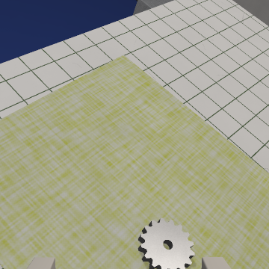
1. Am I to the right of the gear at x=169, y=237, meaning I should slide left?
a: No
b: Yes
a
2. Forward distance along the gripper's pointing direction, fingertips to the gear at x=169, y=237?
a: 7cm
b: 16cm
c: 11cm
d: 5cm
c
